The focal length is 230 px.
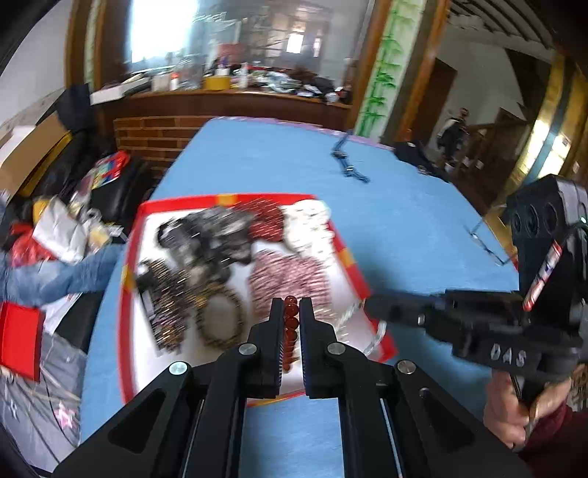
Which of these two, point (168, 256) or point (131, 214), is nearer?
point (168, 256)

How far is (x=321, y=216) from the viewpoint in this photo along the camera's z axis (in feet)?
0.922

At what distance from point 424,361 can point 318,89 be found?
0.942 meters

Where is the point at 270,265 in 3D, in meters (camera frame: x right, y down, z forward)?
(-0.023, 0.021, 0.234)

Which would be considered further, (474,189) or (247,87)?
(474,189)

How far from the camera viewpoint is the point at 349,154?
1.984 feet

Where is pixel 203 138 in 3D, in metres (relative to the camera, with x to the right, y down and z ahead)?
(-0.234, -0.286, 0.518)

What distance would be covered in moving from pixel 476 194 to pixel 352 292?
3.081m

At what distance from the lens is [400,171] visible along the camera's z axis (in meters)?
0.621

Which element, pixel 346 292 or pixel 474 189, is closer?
pixel 346 292

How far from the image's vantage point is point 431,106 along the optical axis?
343.1 centimetres

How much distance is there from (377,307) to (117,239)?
87.4cm

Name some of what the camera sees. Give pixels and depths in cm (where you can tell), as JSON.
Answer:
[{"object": "blue-strapped watch", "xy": [346, 166], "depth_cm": 52.6}, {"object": "pale bracelet", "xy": [379, 336]}, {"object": "red bead bracelet", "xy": [290, 325]}, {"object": "red-rimmed tray", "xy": [228, 199], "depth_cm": 31.4}]

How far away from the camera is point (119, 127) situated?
0.739m

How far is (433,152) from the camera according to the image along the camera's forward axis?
3.657 m

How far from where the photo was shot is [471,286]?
13.09 inches

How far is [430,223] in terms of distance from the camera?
0.448 meters

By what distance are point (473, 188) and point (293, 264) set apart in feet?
10.630
